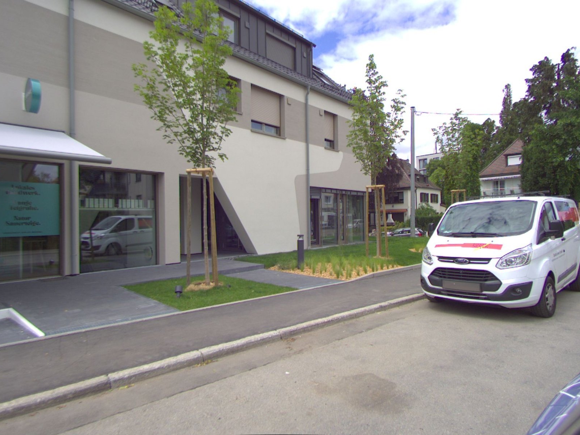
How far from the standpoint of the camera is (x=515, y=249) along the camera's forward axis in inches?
224

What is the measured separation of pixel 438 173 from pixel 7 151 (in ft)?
267

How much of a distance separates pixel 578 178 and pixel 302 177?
21.4m

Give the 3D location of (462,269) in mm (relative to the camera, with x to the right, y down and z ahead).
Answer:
(2795, 812, 5919)

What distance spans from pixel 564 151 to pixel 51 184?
1476cm

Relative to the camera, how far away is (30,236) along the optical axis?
363 inches

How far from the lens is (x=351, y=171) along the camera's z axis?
18339 millimetres

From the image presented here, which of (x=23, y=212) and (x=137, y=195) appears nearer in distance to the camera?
(x=23, y=212)

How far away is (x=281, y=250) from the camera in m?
13.3

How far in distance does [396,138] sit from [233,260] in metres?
6.74

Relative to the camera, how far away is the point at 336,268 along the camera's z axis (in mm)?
9397

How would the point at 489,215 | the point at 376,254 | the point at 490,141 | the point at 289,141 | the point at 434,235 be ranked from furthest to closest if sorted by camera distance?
the point at 490,141, the point at 289,141, the point at 376,254, the point at 489,215, the point at 434,235

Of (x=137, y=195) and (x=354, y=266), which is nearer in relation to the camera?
(x=354, y=266)

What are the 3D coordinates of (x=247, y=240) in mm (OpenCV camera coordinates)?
(-1596, 835, 13370)

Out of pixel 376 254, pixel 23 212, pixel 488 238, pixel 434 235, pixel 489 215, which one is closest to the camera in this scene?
pixel 488 238

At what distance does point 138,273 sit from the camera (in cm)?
875

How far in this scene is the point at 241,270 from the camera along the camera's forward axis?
32.9 feet

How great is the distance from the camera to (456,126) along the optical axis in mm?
16566

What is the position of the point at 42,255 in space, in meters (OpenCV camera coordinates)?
(-6.65, 0.97, 9.54)

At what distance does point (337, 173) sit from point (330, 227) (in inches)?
101

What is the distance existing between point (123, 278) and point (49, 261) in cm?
302

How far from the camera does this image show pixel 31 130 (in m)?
7.60

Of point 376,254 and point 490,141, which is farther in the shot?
point 490,141
